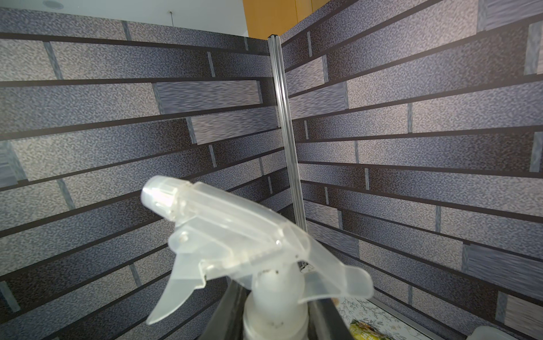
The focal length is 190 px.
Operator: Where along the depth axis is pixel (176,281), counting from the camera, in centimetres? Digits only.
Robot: 9.3
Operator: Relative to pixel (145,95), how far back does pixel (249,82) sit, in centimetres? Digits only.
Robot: 19.5
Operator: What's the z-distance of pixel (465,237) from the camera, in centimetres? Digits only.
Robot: 47.1
